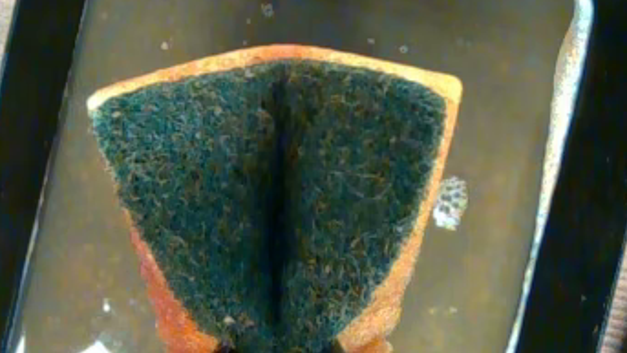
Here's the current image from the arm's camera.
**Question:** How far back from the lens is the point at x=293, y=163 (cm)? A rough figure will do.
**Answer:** 9

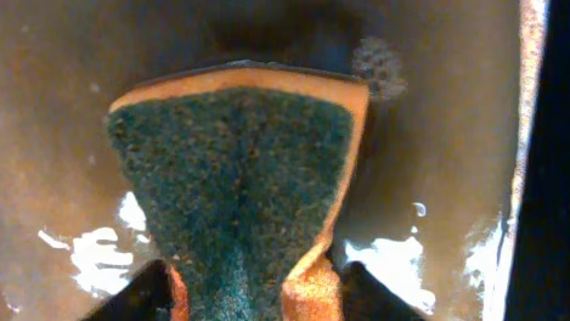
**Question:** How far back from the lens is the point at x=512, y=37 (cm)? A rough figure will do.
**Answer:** 10

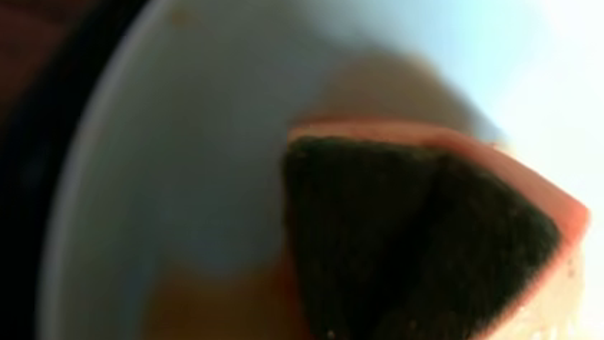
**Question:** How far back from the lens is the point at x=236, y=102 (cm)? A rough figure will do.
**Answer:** 10

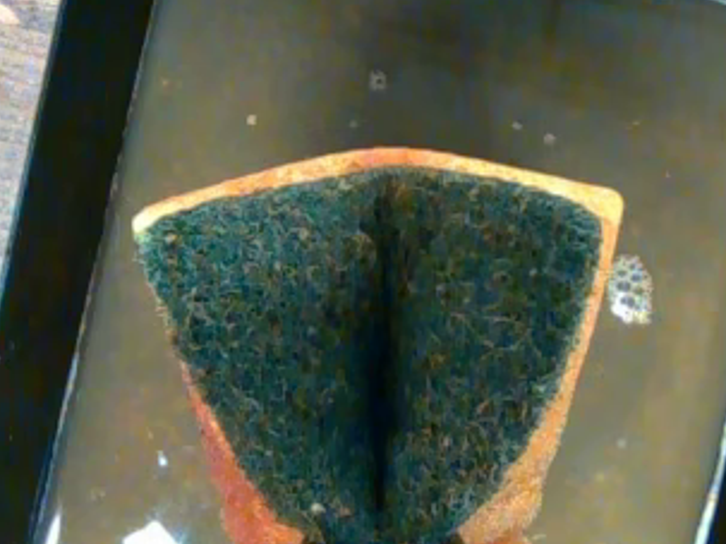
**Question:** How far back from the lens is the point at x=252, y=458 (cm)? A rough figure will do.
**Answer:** 8

